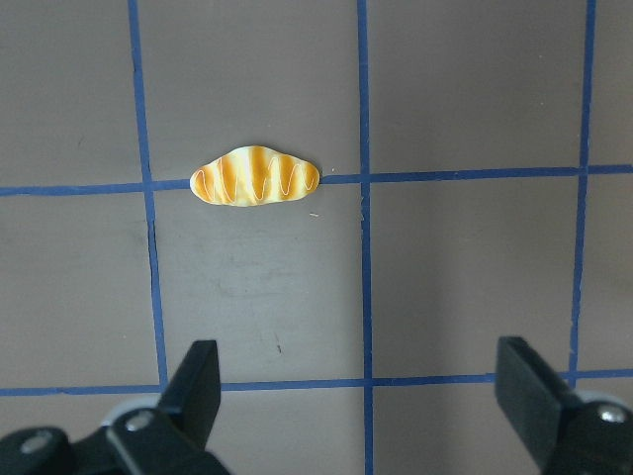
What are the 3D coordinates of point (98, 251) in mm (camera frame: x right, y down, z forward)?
(-257, 18, 524)

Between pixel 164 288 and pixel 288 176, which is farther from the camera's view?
pixel 164 288

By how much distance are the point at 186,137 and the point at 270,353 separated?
26.4cm

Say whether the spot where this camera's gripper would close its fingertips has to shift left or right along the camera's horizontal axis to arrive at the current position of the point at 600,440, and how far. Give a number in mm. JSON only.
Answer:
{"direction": "right", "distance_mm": 43}

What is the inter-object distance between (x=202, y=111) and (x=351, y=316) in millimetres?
282

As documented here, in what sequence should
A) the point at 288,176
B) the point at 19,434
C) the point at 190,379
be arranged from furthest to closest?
1. the point at 288,176
2. the point at 190,379
3. the point at 19,434

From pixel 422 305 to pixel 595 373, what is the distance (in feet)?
0.733

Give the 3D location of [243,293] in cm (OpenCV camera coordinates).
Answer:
(-9.3, 6.6, 53.1)

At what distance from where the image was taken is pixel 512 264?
52.5 cm

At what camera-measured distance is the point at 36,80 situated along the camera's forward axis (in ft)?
1.627

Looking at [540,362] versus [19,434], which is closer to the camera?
[19,434]

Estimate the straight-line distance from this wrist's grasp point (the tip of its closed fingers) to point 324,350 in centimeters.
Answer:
39.4

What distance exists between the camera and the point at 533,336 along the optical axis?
1.764ft

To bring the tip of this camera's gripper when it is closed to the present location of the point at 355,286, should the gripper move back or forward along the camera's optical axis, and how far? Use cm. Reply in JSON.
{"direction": "forward", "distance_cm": 37.0}

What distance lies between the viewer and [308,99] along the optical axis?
499 mm

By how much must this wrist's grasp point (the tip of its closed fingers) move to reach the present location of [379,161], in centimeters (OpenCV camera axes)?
(4.8, -12.0, 34.9)

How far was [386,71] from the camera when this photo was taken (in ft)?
1.622

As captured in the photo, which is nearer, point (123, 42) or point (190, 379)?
point (190, 379)

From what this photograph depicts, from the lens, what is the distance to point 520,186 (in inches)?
20.14

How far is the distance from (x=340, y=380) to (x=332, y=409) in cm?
3.7

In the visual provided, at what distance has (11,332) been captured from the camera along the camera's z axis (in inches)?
21.19

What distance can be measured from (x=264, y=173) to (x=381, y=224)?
141 millimetres

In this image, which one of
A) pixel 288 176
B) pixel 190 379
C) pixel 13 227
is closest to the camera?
pixel 190 379

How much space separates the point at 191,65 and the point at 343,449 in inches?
18.70

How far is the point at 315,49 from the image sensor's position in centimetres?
49.1

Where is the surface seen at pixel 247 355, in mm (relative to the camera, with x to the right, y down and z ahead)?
(-90, 141, 543)

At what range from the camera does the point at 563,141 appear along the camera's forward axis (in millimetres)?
504
